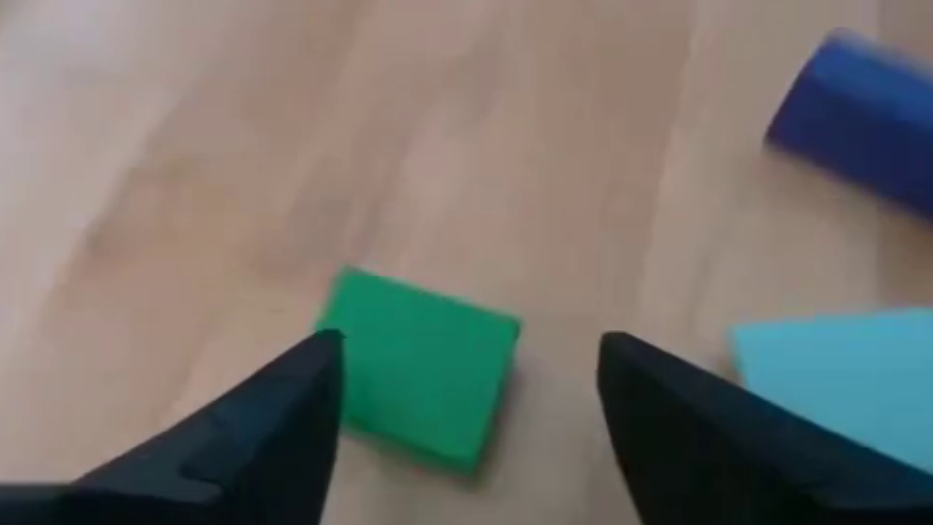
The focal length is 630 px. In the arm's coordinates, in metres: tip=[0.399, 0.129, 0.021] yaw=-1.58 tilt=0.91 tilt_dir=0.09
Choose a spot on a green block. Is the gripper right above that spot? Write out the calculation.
Green block: pixel (420, 370)
Spot straight below the gripper: (475, 380)
Offset right in the picture ≈ -0.010 m
Offset up in the picture ≈ 0.003 m
Picture right, in the arm's axes = (cos(yaw), sin(yaw)) = (cos(-1.58), sin(-1.58)) = (-0.009, -1.000)
Picture up, in the arm's axes = (-sin(yaw), cos(yaw)) = (1.000, -0.009)
Move = offset right · picture right + offset up · picture up = -0.010 · (-0.009, -1.000) + 0.003 · (1.000, -0.009) = (0.003, 0.010) m
Target = tip + move = (0.399, 0.129) + (0.003, 0.010) = (0.402, 0.139) m
Length of the move = √(0.003² + 0.010²) = 0.010 m
Lined up (within 0.02 m)? 0.010 < 0.02, so yes
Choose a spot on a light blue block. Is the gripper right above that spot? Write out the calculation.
Light blue block: pixel (856, 387)
Spot straight below the gripper: (475, 380)
Offset right in the picture ≈ 0.065 m
Offset up in the picture ≈ -0.003 m
Picture right, in the arm's axes = (cos(yaw), sin(yaw)) = (cos(-1.58), sin(-1.58)) = (-0.009, -1.000)
Picture up, in the arm's axes = (-sin(yaw), cos(yaw)) = (1.000, -0.009)
Move = offset right · picture right + offset up · picture up = 0.065 · (-0.009, -1.000) + (-0.003) · (1.000, -0.009) = (-0.004, -0.065) m
Target = tip + move = (0.399, 0.129) + (-0.004, -0.065) = (0.395, 0.064) m
Length of the move = √((-0.004)² + (-0.065)²) = 0.065 m
Lined up (within 0.02 m)? 0.065 ≥ 0.02, so no
